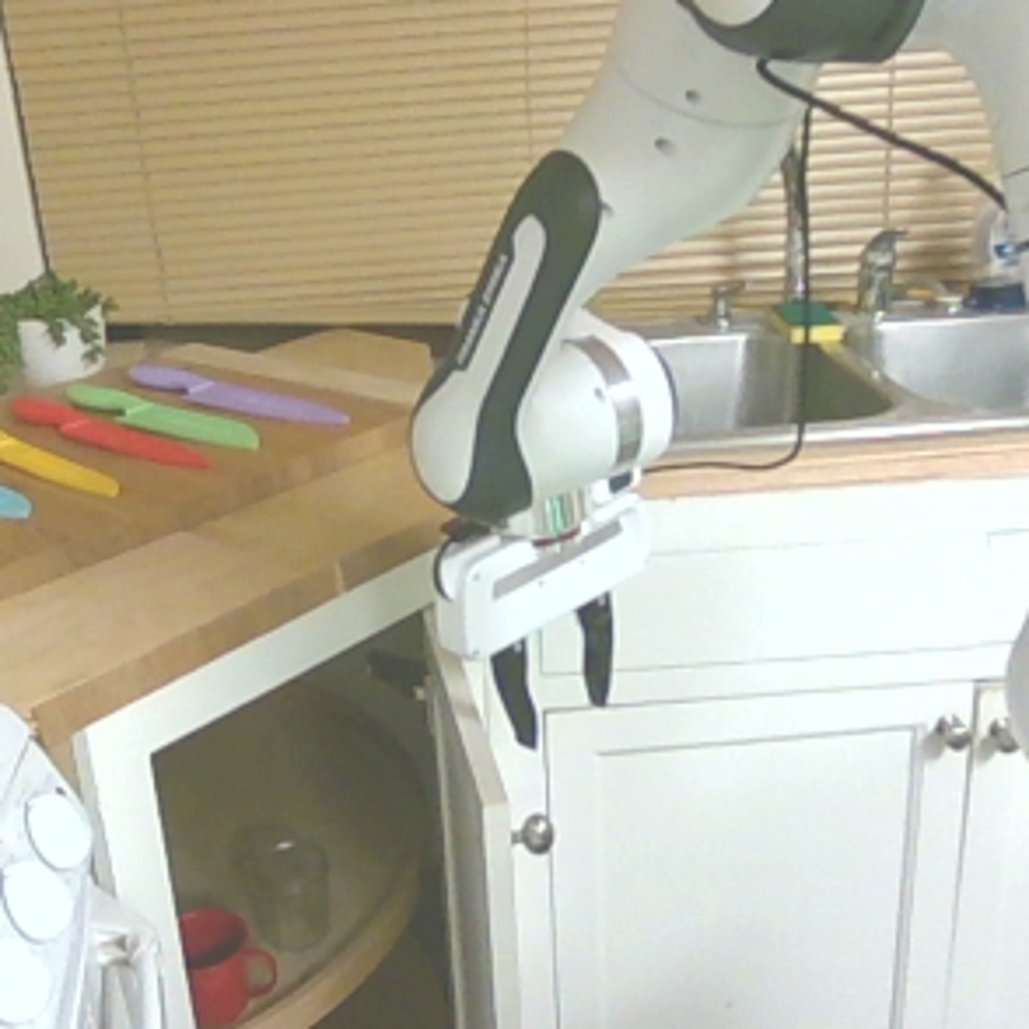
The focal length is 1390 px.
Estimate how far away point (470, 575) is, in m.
0.979
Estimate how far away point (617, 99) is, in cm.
72.6
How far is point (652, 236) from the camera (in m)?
0.748
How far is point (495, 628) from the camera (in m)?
1.003
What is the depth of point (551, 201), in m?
0.747
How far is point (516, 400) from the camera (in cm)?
81.9
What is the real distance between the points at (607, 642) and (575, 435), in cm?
27.6
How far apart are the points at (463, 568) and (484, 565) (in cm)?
1.7
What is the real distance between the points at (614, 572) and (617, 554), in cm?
1.4
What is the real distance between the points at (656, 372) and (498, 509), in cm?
14.0
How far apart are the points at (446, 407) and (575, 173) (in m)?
0.176
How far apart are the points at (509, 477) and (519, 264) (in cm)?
13.7
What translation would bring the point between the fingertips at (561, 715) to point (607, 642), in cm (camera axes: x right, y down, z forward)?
3.6, -5.8, 0.2
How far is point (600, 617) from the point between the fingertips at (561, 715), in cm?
8.4
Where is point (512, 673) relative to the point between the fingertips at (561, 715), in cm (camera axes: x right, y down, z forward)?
-4.3, -4.0, -6.0
